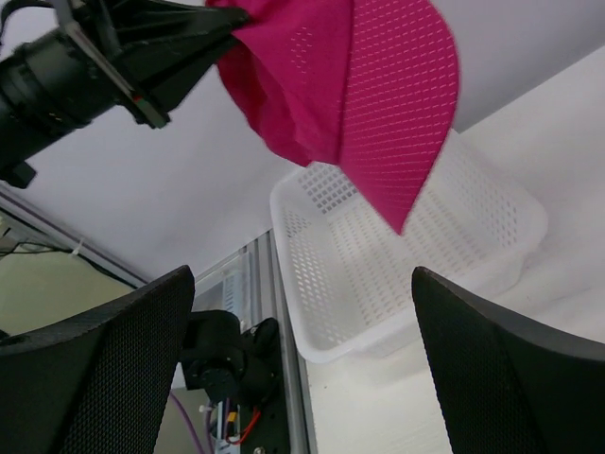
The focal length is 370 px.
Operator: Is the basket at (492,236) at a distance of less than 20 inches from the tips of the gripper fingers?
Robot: Yep.
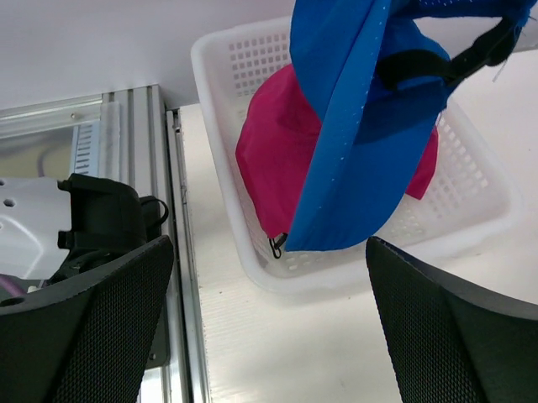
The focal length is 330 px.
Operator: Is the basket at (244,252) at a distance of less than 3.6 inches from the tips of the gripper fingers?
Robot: Nope.
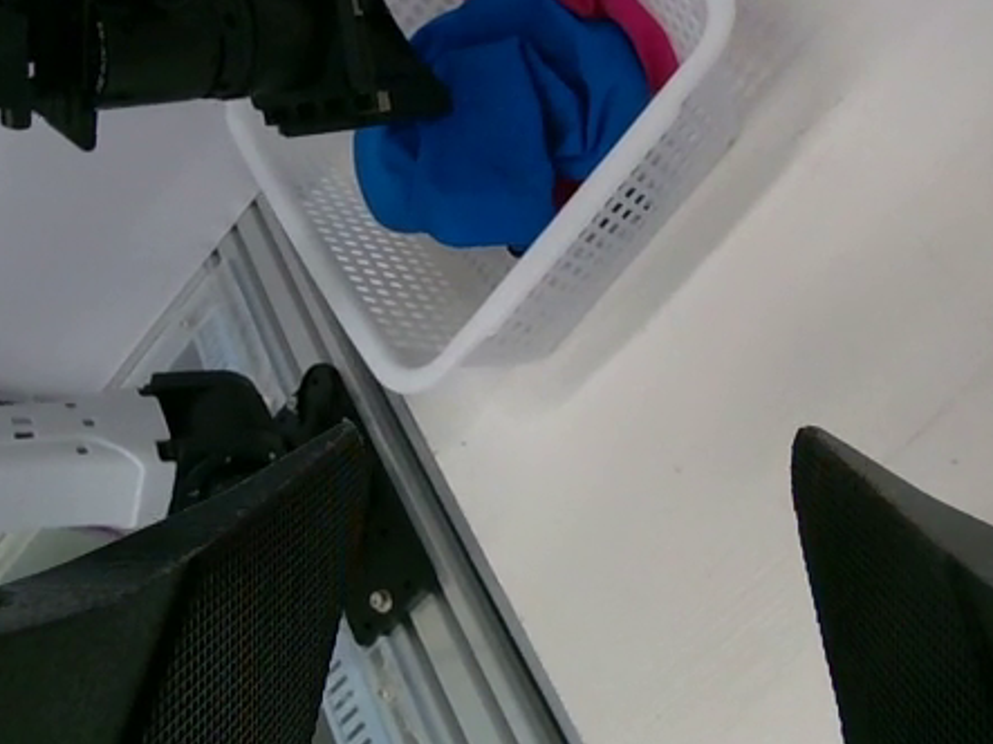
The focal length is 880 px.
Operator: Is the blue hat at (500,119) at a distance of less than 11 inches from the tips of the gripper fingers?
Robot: Nope.
